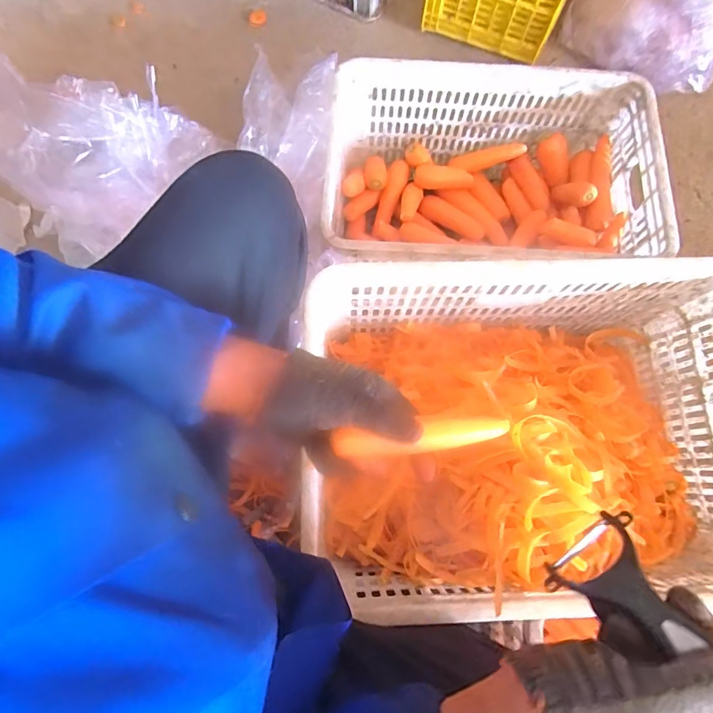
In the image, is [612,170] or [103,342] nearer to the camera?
[103,342]

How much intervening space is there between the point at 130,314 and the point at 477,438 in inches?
10.82

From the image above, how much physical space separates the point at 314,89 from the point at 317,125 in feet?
0.189

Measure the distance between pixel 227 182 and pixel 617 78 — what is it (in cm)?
69.8

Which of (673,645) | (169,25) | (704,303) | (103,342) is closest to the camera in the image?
(673,645)

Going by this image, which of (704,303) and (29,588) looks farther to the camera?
(704,303)

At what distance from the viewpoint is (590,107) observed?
2.513 feet

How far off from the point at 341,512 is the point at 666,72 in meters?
1.214

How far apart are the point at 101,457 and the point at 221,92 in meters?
1.231

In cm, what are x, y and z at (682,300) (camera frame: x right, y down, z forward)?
(50.6, -8.7, 66.7)

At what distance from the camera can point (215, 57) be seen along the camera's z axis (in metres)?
1.137

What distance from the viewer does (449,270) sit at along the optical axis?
1.876 feet

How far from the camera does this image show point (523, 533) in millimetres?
504

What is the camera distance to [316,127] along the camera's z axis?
0.726m

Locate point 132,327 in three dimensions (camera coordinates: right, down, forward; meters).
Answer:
(-0.163, -0.021, 0.313)

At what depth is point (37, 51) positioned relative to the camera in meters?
1.098

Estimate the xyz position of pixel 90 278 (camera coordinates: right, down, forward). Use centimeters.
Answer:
(-19.5, -5.7, 31.5)

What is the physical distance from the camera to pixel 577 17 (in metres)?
1.024

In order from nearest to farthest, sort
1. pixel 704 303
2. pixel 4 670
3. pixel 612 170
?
pixel 4 670, pixel 704 303, pixel 612 170

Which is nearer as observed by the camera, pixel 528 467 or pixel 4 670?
pixel 4 670

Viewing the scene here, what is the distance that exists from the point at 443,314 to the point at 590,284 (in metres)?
0.215

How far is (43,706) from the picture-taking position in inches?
6.18

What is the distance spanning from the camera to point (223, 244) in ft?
1.435
